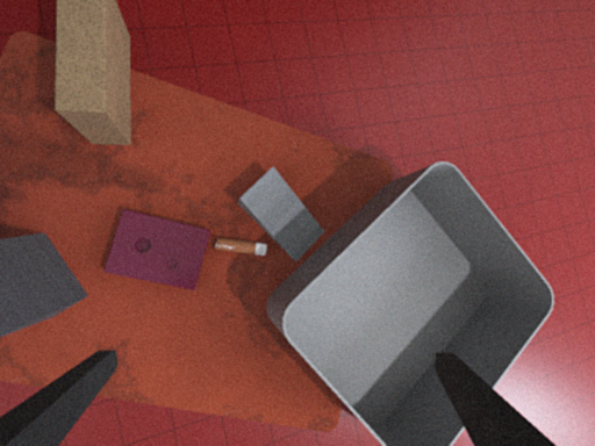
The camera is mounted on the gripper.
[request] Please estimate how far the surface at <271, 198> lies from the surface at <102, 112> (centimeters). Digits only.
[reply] 13.7
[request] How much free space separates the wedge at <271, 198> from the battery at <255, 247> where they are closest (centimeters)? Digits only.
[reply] 0.9
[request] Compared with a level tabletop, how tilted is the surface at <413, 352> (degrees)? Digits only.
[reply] 0
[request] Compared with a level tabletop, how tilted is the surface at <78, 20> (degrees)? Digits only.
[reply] 0
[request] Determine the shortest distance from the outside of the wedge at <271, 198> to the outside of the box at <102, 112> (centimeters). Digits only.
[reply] 10.3
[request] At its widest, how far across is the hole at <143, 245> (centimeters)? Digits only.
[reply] 1.3
